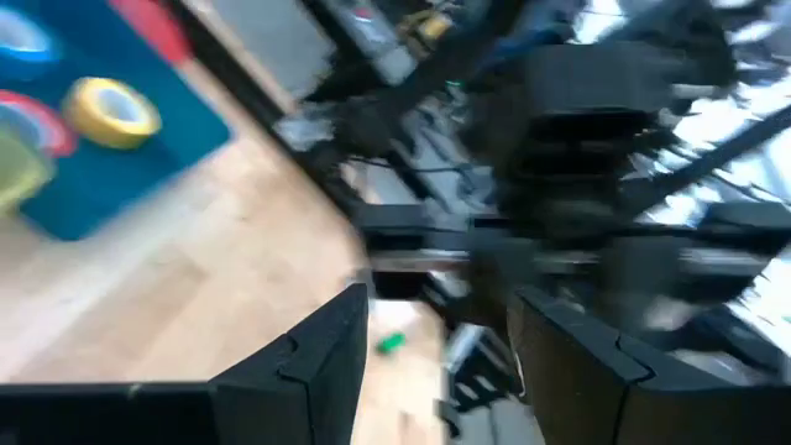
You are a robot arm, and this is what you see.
### If the photo is revealed on screen with an upward wipe, which of the red roll at (51, 135) or the blue roll at (29, 53) shows up first?
the red roll

### To crop the red roll at (51, 135) out of the photo while keeping the blue roll at (29, 53), which edge should you trim from: top or bottom?
bottom

